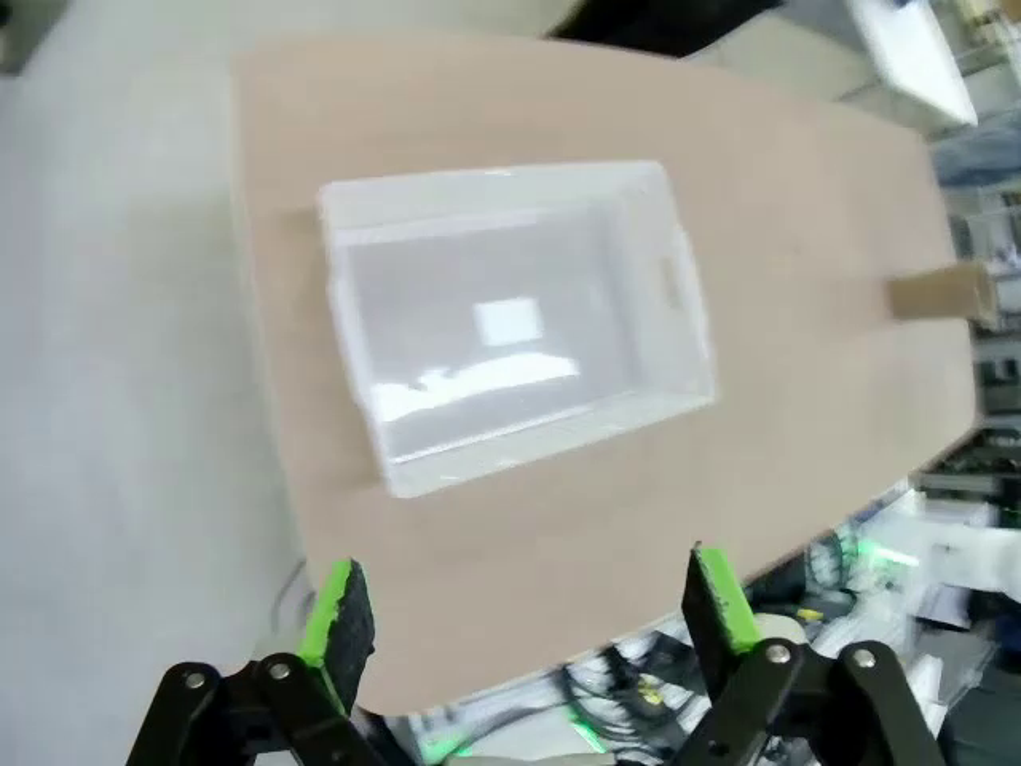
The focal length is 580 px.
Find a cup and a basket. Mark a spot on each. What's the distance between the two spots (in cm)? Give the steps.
Cup: at (942, 294), depth ≈ 65.3 cm
Basket: at (527, 422), depth ≈ 48.2 cm
Difference across the image ≈ 62.3 cm
Depth difference = 65.3 − 48.2 = 17.1 cm
Distance = √(difference across the image² + depth difference²) = √(62.3² + 17.1²) = 64.6 cm
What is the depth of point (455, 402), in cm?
45.9
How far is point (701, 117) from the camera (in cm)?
58.0
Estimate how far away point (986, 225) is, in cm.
240.1
